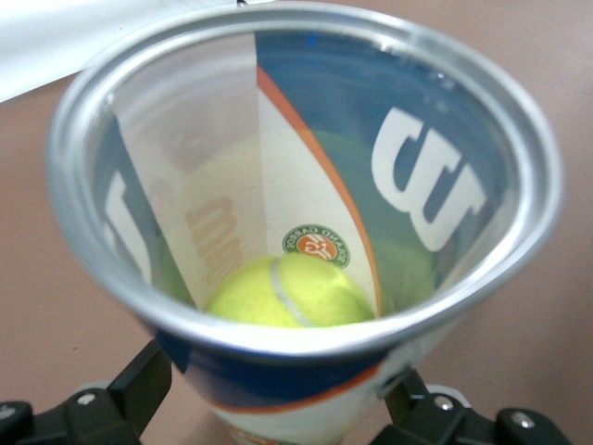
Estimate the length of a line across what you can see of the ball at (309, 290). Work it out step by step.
Physical size ≈ 7.8 cm
Edge pixels: (217, 290), (361, 290)
Size in the image = 361 - 217 = 144 px
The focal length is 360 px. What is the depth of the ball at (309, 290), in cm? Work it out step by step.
Distance from the camera = focal length × physical size / size in the image = 360 × 7.8 / 144 = 19.5 cm
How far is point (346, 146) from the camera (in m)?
0.154
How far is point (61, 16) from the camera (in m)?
0.528
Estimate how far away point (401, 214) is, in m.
0.157
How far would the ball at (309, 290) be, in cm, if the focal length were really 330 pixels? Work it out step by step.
Distance from the camera = focal length × physical size / size in the image = 330 × 7.8 / 144 = 17.9 cm
